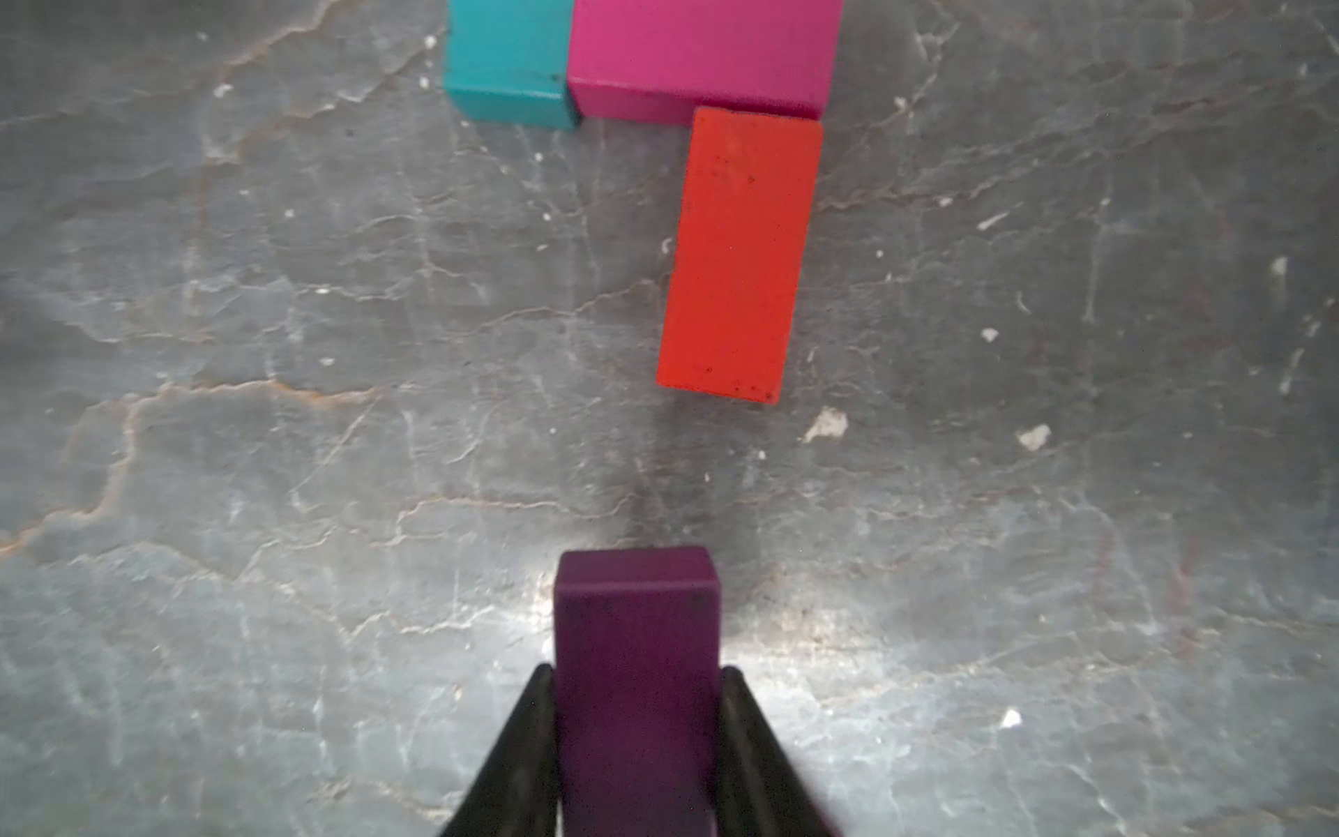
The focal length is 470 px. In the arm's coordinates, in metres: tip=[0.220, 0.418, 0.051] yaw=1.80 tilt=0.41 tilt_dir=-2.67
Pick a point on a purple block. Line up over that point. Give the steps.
Purple block: at (639, 638)
Going straight down, the gripper lands at: (652, 687)
Gap right in the picture ≈ -0.001 m
Gap up in the picture ≈ 0.018 m
Picture right, in the arm's axes = (cos(yaw), sin(yaw)) = (cos(1.80), sin(1.80)) = (-0.227, 0.974)
Picture up, in the arm's axes = (-sin(yaw), cos(yaw)) = (-0.974, -0.227)
Move = gap right × picture right + gap up × picture up = -0.001 × (-0.227, 0.974) + 0.018 × (-0.974, -0.227) = (-0.017, -0.005) m
New position = tip + move = (0.220, 0.418) + (-0.017, -0.005) = (0.203, 0.413) m
Distance to move = √((-0.017)² + (-0.005)²) = 0.018 m
Lined up before moving (within 0.02 m)? 0.018 < 0.02, so yes
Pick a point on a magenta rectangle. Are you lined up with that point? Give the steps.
Magenta rectangle: at (702, 50)
Going straight down, the gripper lands at: (652, 687)
Gap right in the picture ≈ 0.007 m
Gap up in the picture ≈ 0.128 m
Picture right, in the arm's axes = (cos(yaw), sin(yaw)) = (cos(1.80), sin(1.80)) = (-0.227, 0.974)
Picture up, in the arm's axes = (-sin(yaw), cos(yaw)) = (-0.974, -0.227)
Move = gap right × picture right + gap up × picture up = 0.007 × (-0.227, 0.974) + 0.128 × (-0.974, -0.227) = (-0.126, -0.022) m
New position = tip + move = (0.220, 0.418) + (-0.126, -0.022) = (0.094, 0.396) m
Distance to move = √((-0.126)² + (-0.022)²) = 0.128 m
Lined up (within 0.02 m)? 0.128 ≥ 0.02, so no
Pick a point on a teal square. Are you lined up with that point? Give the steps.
Teal square: at (507, 64)
Going straight down, the gripper lands at: (652, 687)
Gap right in the picture ≈ -0.038 m
Gap up in the picture ≈ 0.127 m
Picture right, in the arm's axes = (cos(yaw), sin(yaw)) = (cos(1.80), sin(1.80)) = (-0.227, 0.974)
Picture up, in the arm's axes = (-sin(yaw), cos(yaw)) = (-0.974, -0.227)
Move = gap right × picture right + gap up × picture up = -0.038 × (-0.227, 0.974) + 0.127 × (-0.974, -0.227) = (-0.115, -0.066) m
New position = tip + move = (0.220, 0.418) + (-0.115, -0.066) = (0.105, 0.352) m
Distance to move = √((-0.115)² + (-0.066)²) = 0.133 m
Lined up (within 0.02 m)? 0.133 ≥ 0.02, so no
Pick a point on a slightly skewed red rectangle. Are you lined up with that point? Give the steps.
Slightly skewed red rectangle: at (735, 254)
Going straight down, the gripper lands at: (652, 687)
Gap right in the picture ≈ 0.016 m
Gap up in the picture ≈ 0.086 m
Picture right, in the arm's axes = (cos(yaw), sin(yaw)) = (cos(1.80), sin(1.80)) = (-0.227, 0.974)
Picture up, in the arm's axes = (-sin(yaw), cos(yaw)) = (-0.974, -0.227)
Move = gap right × picture right + gap up × picture up = 0.016 × (-0.227, 0.974) + 0.086 × (-0.974, -0.227) = (-0.087, -0.004) m
New position = tip + move = (0.220, 0.418) + (-0.087, -0.004) = (0.133, 0.414) m
Distance to move = √((-0.087)² + (-0.004)²) = 0.087 m
Lined up (within 0.02 m)? 0.087 ≥ 0.02, so no
